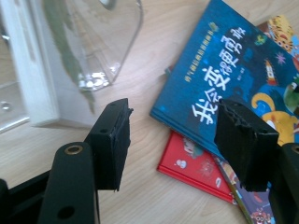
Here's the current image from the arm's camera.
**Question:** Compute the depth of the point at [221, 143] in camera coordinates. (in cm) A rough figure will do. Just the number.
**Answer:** 10

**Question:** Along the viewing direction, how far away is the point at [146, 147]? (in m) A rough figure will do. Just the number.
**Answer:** 0.26

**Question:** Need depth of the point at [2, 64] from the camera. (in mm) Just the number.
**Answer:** 229

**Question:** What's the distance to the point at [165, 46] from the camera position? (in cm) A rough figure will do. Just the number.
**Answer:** 30

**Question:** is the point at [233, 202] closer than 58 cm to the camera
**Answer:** yes

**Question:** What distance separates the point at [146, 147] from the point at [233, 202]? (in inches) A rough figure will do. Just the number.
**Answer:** 6

